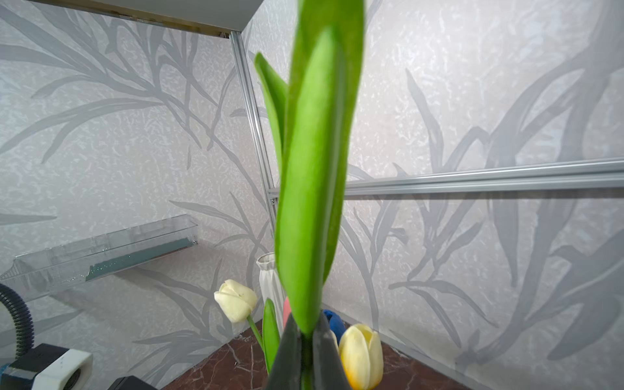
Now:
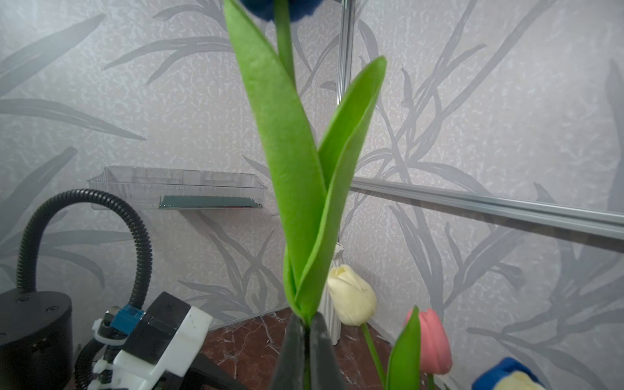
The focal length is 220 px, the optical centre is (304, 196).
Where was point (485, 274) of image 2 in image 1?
[386, 240]
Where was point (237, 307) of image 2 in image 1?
[204, 344]
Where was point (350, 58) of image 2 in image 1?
[250, 85]
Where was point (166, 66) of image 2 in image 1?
[59, 141]
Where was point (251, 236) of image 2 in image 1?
[199, 272]
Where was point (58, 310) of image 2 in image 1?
moved
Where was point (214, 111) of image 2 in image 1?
[126, 168]
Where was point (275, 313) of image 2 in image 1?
[241, 335]
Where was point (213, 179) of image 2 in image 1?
[143, 233]
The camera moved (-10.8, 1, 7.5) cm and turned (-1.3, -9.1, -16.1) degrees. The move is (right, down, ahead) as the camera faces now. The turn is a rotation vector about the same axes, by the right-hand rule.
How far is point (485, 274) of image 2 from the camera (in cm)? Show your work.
Same point in image 1: (386, 240)
Lens distortion: small
Without the rotation = (386, 240) rotated by (1.3, 9.1, 16.1) degrees = (411, 265)
Disparity in x = 411 - 485 = -74 px
Pixels from centre = 411 - 304 = 107 px
Depth = (focal length · move right - pixels from centre · move ahead) / disparity = (220 · (-10.8) - 107 · 7.5) / (-74) = (-2376 - 802.5) / (-74) = -3178.5 / (-74) = 43.0 cm
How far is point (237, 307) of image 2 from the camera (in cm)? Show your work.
Same point in image 1: (204, 344)
Lens distortion: small, but non-square pixels can throw off triangulation
Estimated depth ≈ 71.2 cm
